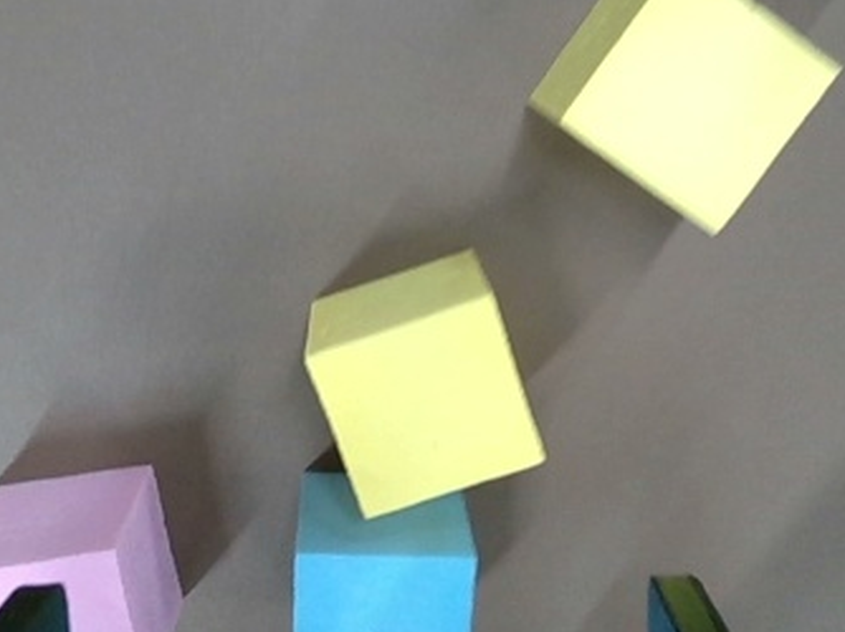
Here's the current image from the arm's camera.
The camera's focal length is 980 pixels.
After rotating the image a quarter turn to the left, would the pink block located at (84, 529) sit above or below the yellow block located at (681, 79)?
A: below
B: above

A

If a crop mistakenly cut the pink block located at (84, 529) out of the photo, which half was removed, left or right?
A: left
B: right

A

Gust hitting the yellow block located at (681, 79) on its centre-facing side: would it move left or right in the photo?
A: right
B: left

A

